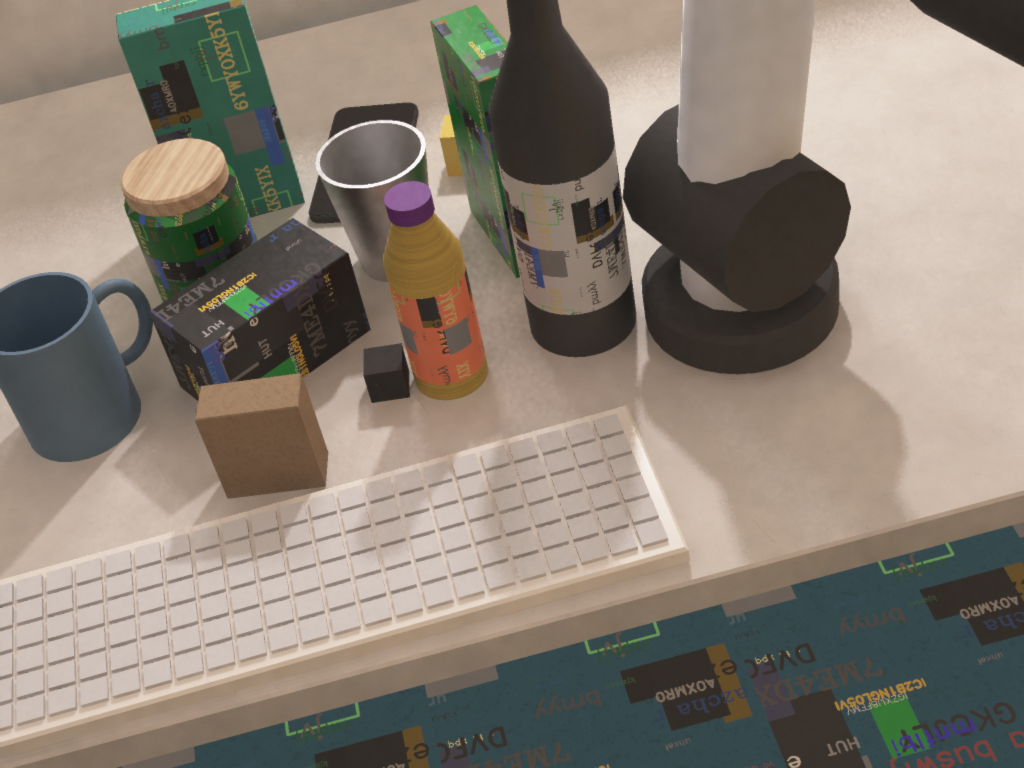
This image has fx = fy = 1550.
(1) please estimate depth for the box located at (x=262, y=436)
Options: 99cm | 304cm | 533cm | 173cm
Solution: 99cm
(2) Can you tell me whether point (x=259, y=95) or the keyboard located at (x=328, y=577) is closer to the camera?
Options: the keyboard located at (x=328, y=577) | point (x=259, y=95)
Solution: the keyboard located at (x=328, y=577)
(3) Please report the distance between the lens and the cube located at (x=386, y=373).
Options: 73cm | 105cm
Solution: 105cm
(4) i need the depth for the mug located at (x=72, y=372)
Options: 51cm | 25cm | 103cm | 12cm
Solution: 103cm
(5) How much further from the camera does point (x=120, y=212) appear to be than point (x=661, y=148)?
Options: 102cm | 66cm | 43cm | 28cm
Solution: 28cm
